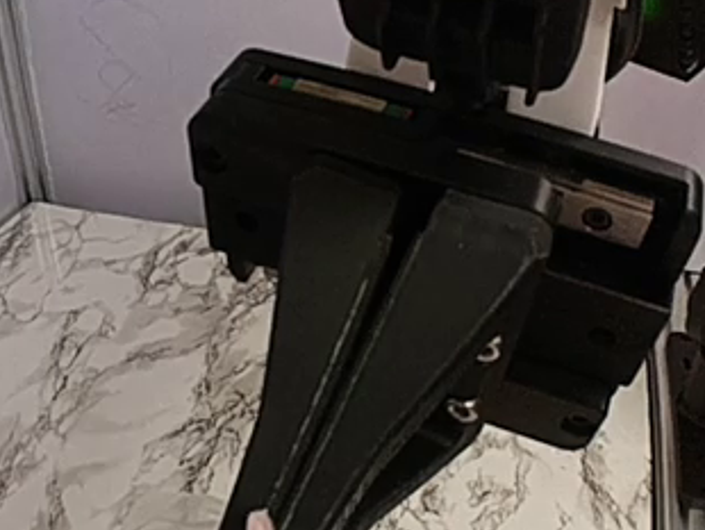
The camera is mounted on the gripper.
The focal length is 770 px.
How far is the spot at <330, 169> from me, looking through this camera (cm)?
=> Somewhere near 13.5 cm.
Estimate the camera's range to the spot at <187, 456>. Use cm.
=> The depth is 55.4 cm.
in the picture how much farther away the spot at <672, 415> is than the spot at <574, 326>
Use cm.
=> 43.5 cm farther.
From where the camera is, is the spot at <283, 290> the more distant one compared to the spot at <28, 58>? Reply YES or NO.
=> NO
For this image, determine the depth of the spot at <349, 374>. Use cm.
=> The depth is 11.9 cm.
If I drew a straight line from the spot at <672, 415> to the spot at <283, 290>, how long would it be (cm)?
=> Estimated: 55.1 cm.
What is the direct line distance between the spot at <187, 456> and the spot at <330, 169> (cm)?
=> I'd say 46.4 cm.
